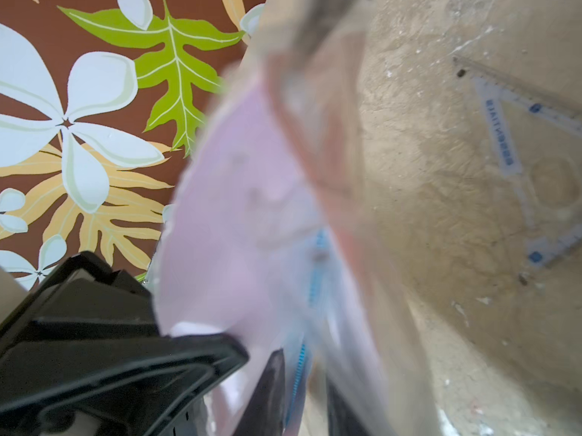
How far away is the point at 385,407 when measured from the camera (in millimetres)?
127

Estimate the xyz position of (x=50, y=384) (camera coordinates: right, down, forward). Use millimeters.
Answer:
(-76, 50, 84)

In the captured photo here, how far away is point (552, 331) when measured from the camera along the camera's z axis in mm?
102

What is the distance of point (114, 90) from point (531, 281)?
1.778ft

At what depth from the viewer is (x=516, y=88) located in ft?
0.42

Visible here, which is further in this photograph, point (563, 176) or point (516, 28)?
point (516, 28)

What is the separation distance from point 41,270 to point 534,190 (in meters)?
0.70

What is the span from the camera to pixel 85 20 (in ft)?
1.21

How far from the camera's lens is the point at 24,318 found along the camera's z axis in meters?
0.10

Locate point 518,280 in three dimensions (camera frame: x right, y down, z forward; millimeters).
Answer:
(107, 27, 113)

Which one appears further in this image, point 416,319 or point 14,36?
point 14,36

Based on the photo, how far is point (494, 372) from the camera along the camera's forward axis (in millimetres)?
113

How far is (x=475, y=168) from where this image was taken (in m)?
0.14

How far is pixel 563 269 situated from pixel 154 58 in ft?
1.74

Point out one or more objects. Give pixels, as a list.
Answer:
- clear set square (499, 134)
- clear ruler (314, 268)

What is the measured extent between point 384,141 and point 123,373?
0.19 meters

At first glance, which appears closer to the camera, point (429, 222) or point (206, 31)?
point (429, 222)

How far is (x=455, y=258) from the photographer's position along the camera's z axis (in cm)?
13.5
